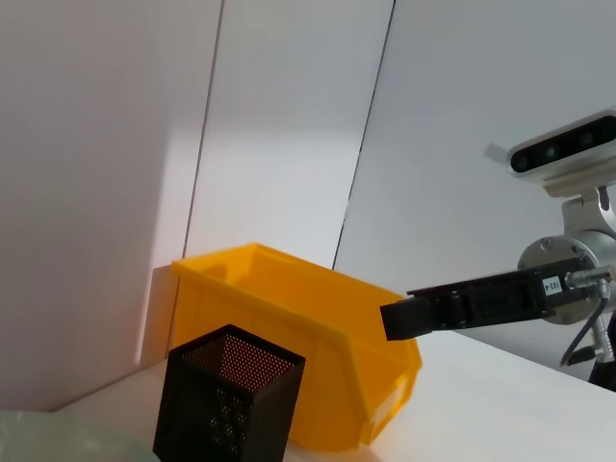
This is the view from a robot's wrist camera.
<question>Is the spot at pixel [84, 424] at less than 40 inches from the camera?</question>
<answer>Yep.</answer>
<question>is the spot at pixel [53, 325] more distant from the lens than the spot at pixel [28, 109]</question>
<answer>Yep.</answer>
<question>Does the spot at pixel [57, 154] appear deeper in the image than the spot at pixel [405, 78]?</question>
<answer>Nope.</answer>
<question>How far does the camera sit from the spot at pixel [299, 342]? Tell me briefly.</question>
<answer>The camera is 19.3 inches from the spot at pixel [299, 342].</answer>
